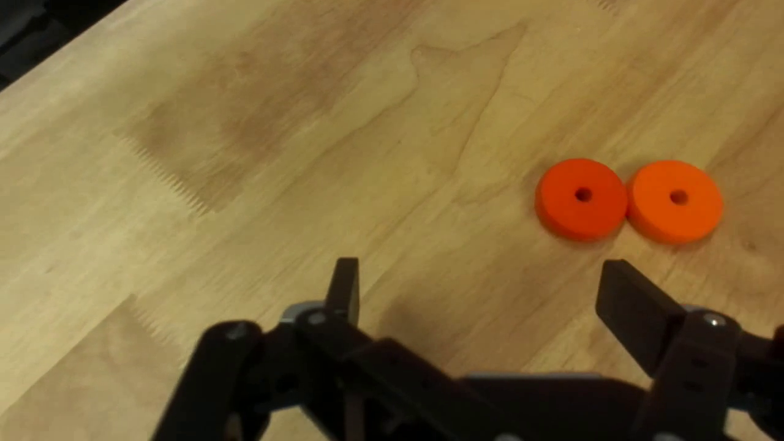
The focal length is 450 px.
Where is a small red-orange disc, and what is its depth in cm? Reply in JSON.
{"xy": [580, 190], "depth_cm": 19.2}
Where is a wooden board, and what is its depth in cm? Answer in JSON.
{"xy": [246, 138], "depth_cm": 22.0}
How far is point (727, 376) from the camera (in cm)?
8.8
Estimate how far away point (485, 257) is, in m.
0.192
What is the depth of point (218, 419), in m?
0.082
